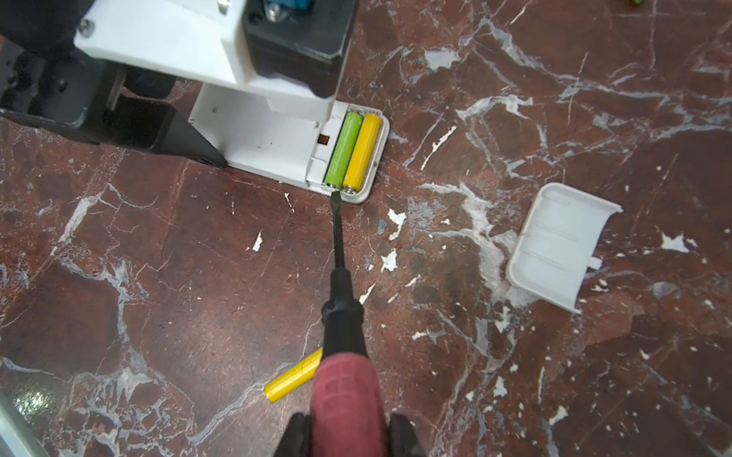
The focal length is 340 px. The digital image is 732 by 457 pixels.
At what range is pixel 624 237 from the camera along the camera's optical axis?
0.605 ft

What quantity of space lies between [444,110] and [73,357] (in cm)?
28.2

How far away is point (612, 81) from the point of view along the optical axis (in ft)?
0.665

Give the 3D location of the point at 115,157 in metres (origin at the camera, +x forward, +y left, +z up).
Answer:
(0.237, 0.184, 0.049)

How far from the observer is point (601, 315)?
0.178 meters

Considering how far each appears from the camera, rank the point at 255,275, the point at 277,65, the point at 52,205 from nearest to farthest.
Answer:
the point at 277,65
the point at 255,275
the point at 52,205

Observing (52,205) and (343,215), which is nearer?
(343,215)

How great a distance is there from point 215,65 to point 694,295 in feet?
0.775

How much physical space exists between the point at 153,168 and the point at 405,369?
0.210 m

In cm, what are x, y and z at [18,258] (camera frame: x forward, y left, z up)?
(23.1, 25.4, -2.0)

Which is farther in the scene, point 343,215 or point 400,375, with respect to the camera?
point 343,215

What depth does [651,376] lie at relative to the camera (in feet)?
0.557

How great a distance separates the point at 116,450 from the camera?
0.633 ft

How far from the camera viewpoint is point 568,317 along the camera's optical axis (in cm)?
18.0

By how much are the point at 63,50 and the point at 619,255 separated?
0.858 feet

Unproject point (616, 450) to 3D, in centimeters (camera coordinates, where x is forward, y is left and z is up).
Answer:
(16.5, -11.7, -9.8)

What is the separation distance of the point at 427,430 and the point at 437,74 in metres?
0.193

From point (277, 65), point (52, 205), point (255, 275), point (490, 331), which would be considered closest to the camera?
point (277, 65)

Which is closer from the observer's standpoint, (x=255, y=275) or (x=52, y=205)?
(x=255, y=275)

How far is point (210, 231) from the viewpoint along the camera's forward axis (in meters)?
0.215

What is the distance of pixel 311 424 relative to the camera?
0.276 feet

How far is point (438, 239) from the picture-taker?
0.643 feet

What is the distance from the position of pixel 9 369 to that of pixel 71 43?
8.94 inches
